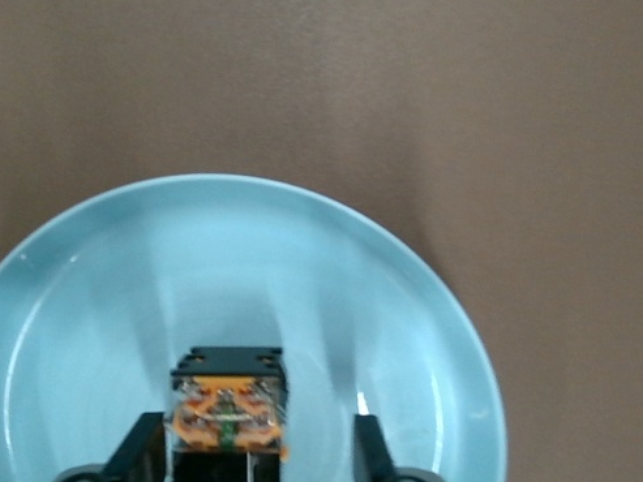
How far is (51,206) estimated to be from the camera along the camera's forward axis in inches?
6.68

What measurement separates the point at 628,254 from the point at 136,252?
16.7 centimetres

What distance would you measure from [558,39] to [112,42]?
14.5cm

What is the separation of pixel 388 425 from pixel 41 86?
0.166 meters

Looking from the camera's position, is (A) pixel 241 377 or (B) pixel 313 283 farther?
(B) pixel 313 283

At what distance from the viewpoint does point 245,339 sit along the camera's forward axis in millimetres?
173

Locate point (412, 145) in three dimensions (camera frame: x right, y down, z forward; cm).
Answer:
(3.0, -3.2, 17.1)

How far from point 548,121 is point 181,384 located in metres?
0.145

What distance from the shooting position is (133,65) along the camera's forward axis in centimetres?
16.6

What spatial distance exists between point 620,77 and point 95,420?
213mm

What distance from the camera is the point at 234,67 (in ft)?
0.547

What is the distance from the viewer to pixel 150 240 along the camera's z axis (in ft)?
0.541

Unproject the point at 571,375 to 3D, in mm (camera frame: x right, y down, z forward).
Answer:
(88, 48, 181)

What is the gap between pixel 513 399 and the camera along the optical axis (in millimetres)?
182

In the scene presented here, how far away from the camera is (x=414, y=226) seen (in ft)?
0.571

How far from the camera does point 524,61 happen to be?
170 mm

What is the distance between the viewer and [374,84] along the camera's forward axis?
16.9 cm

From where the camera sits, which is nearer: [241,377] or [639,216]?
[241,377]

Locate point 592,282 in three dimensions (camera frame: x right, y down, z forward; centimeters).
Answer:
(9.3, 1.4, 17.8)

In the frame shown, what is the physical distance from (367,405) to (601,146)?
0.385 ft

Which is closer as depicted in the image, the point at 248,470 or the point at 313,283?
the point at 248,470
